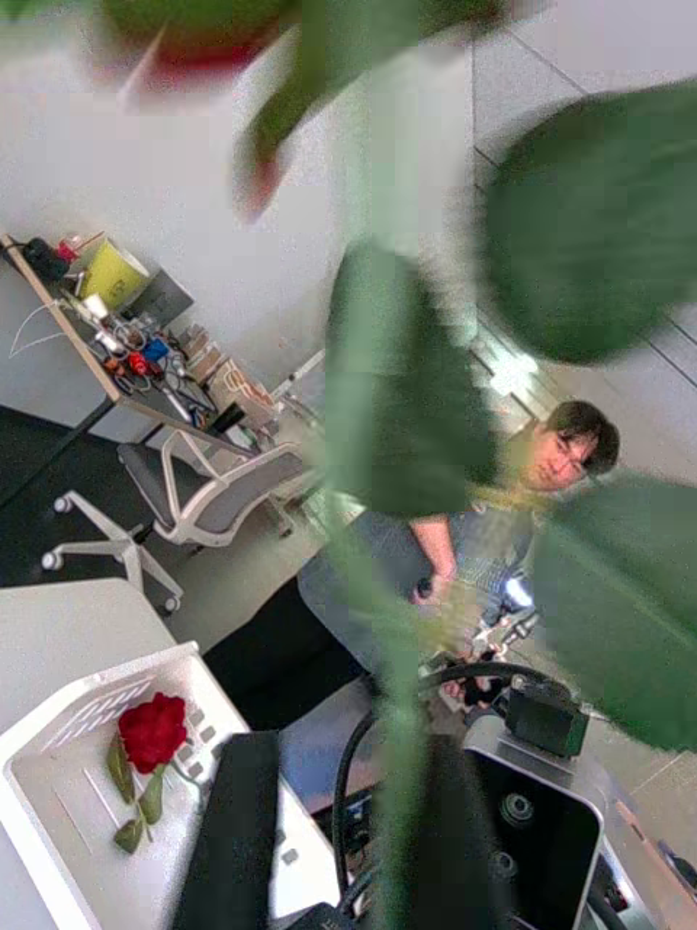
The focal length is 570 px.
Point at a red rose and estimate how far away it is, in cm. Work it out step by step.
Location: (151, 734)
Endpoints: (140, 704), (172, 758)
Size in pixels = sqrt((172 - 140)^2 + (758 - 704)^2) = 63 px
Real size ≈ 7.3 cm
Distance = focal length * real size / size in pixels = 570 * 7.3 / 63 = 66.0 cm
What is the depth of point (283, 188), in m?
2.60
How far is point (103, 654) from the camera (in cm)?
78.3
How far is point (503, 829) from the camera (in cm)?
15.6
